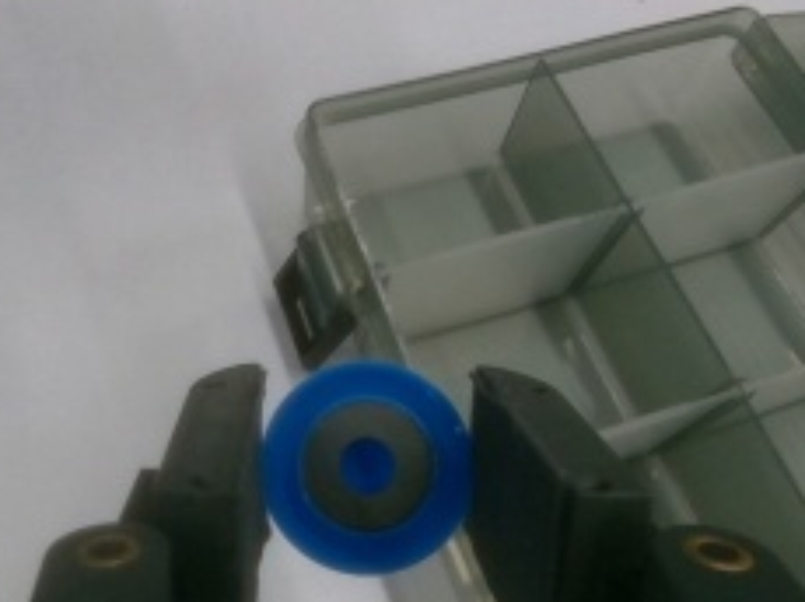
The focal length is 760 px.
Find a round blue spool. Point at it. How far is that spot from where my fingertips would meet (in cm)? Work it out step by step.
Where the fingertips would meet: at (356, 418), depth ≈ 11.2 cm
Round blue spool: at (383, 386), depth ≈ 8.7 cm
Forward = object depth - fingertip depth = 8.7 - 11.2 = -2.5 cm
Right of the fingertips ≈ 0.1 cm
Down from the fingertips ≈ -0.5 cm
Total distance = √(forward² + right² + down²) = √((-2.5)² + 0.1² + (-0.5)²) = 2.6 cm
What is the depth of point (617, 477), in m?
0.069
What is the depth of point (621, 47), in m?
0.201
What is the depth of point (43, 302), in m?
0.204
